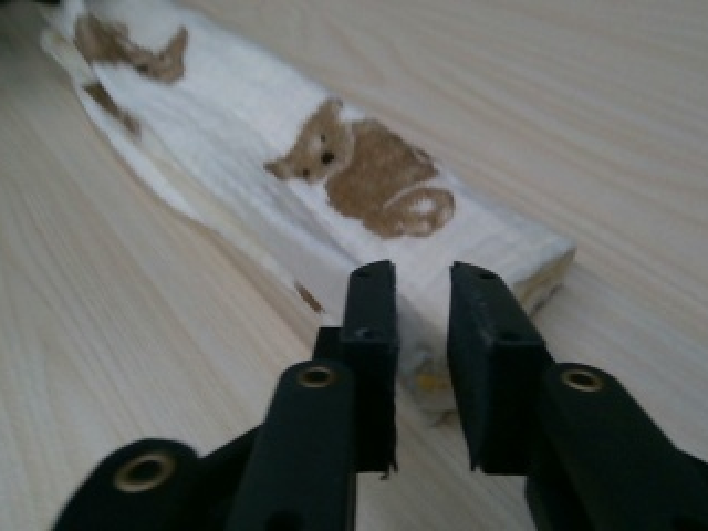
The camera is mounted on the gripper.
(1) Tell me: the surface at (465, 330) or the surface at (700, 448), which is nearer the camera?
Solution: surface at (465, 330)
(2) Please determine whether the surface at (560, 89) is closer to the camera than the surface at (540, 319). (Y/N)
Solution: N.
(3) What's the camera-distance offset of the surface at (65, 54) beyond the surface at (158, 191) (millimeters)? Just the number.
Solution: 52
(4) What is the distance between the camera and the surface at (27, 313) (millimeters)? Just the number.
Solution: 179
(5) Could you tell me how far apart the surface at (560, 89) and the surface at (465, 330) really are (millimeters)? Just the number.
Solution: 159
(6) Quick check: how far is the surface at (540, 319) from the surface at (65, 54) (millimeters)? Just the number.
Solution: 266
